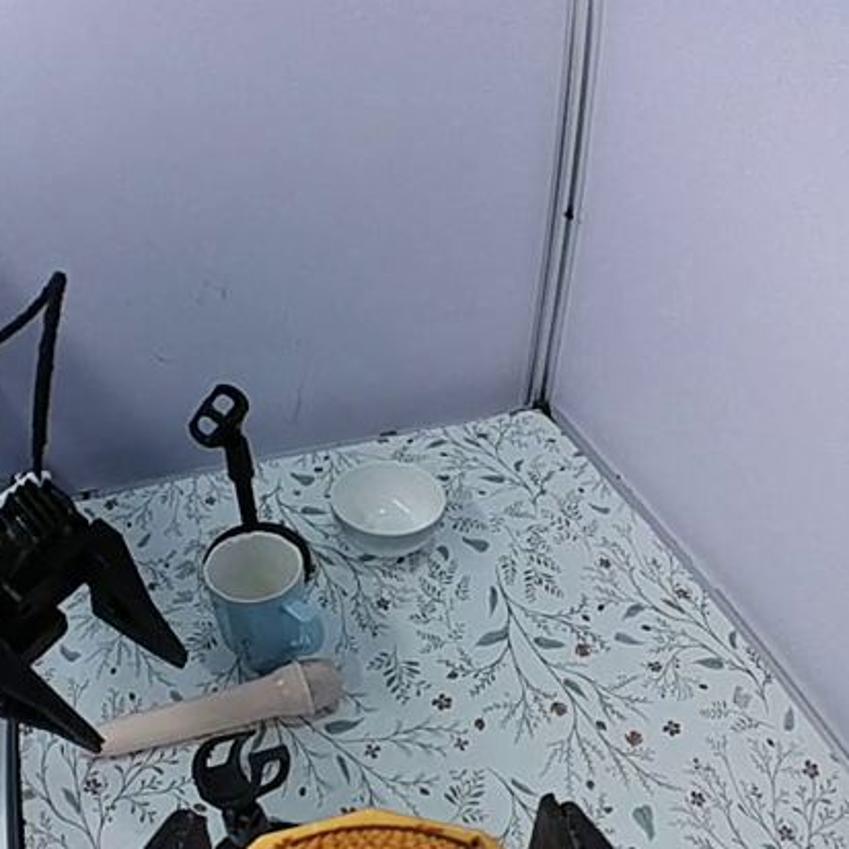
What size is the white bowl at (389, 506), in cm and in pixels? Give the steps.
Real size: about 11.5 cm
Edges: (331, 508), (443, 508)
Size in pixels = 443 - 331 = 112 px
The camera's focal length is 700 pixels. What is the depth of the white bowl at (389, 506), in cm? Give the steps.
Distance = focal length * real size / size in pixels = 700 * 11.5 / 112 = 71.9 cm
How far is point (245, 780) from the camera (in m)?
0.345
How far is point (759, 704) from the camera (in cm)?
57.7
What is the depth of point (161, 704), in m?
0.590
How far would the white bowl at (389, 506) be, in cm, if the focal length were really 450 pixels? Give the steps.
Distance = focal length * real size / size in pixels = 450 * 11.5 / 112 = 46.2 cm
